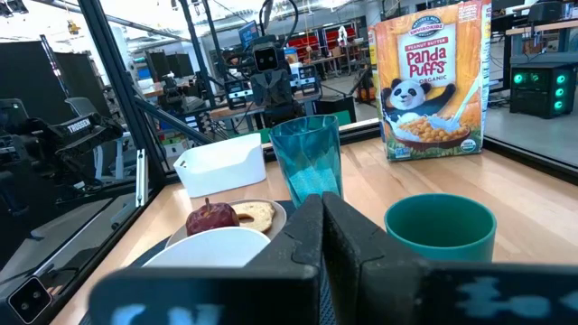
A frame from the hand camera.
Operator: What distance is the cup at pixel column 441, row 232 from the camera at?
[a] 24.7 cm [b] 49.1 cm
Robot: [a]
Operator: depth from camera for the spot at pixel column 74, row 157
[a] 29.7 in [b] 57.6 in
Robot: [a]
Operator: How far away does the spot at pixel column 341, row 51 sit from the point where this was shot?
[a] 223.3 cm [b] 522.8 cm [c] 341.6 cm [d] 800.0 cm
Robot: [b]
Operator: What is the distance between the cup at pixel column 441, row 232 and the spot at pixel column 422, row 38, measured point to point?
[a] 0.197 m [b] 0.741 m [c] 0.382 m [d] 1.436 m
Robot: [c]
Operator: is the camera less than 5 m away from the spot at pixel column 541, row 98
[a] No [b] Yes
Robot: [b]
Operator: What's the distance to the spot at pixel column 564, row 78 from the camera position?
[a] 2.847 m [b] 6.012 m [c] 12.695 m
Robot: [a]
